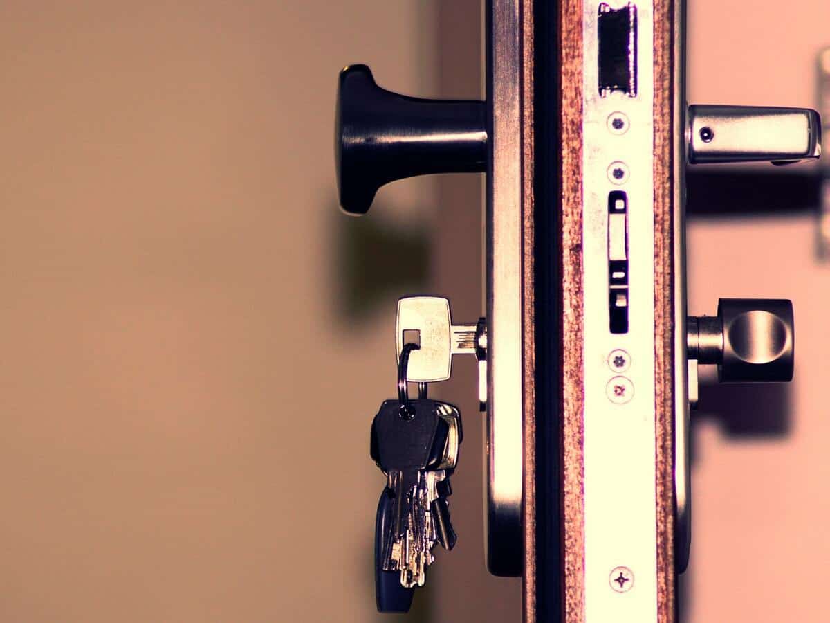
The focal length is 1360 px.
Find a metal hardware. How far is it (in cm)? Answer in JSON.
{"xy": [399, 138], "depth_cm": 43.9}
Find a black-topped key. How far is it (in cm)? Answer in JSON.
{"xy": [407, 449], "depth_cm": 43.7}
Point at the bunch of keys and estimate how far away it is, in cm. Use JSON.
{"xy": [411, 489], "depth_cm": 43.4}
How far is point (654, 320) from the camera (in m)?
0.371
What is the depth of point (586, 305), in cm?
37.0
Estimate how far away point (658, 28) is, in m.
0.371
